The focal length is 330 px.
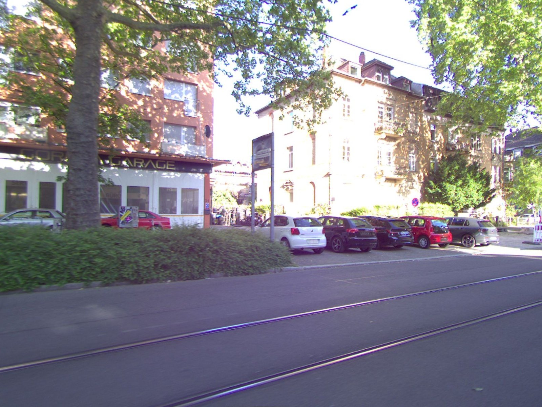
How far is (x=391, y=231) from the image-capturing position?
14634 mm

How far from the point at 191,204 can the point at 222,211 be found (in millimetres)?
12096

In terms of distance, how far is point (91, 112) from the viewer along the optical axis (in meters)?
8.61

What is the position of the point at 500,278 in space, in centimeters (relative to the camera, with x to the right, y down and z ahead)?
(521, 164, 766)

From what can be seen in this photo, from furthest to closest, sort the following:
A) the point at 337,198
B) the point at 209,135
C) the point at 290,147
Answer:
the point at 290,147, the point at 337,198, the point at 209,135

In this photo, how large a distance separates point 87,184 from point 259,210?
2467cm

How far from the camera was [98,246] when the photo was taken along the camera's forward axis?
757 centimetres

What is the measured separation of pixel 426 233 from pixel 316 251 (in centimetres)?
635

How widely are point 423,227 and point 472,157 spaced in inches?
1224

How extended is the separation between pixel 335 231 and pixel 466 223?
8.13 metres

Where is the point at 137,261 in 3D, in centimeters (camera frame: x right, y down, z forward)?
(-304, 126, 754)

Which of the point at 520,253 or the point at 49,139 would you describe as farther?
the point at 49,139

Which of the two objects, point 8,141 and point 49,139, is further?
point 49,139

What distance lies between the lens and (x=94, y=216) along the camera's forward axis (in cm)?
874

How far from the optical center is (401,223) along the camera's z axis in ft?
48.8

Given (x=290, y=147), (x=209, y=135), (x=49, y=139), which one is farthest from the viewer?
(x=290, y=147)

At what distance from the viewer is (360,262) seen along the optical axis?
35.4ft

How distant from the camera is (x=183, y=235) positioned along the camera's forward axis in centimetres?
846

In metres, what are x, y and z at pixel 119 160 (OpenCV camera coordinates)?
(-9.16, -2.47, 19.98)

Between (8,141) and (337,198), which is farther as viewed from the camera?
(337,198)

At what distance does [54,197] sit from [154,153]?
19.6ft

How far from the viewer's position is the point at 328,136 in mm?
29150

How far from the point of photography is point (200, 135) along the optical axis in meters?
22.6
